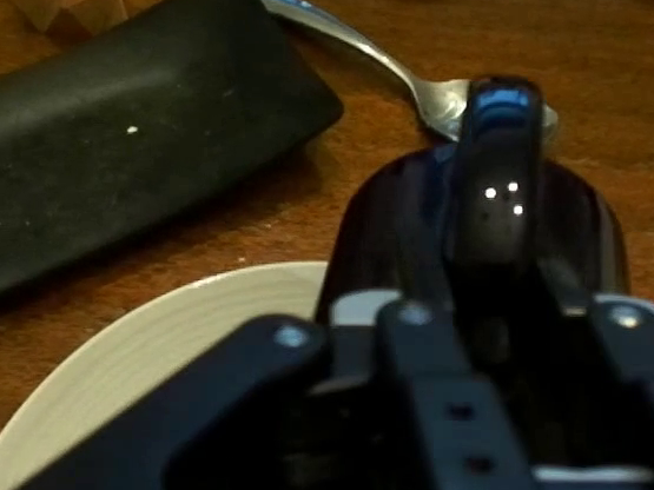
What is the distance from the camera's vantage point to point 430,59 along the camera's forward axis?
411mm

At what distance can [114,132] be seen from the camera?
0.349 metres

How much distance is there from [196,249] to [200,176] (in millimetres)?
30

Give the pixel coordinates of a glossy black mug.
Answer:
(359, 232)

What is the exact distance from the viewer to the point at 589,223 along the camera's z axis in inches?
6.54

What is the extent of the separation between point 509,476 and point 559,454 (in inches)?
2.01

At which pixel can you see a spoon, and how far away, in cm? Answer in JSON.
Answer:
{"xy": [359, 40], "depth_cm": 39.4}

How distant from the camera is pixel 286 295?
12.20 inches

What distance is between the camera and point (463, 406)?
3.92 inches

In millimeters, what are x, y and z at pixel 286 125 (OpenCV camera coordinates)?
(-16, -48, 345)

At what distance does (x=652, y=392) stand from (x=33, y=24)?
14.34 inches

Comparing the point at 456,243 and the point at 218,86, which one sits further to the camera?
the point at 218,86

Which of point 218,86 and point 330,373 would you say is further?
point 218,86

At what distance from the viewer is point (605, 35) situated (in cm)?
42.6

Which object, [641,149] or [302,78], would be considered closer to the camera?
[302,78]

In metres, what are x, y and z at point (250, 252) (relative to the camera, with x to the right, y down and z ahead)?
(-0.031, 0.003, 0.350)

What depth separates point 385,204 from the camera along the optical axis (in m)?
0.169

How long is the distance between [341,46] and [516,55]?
3.41 inches

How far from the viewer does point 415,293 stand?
13.9 centimetres
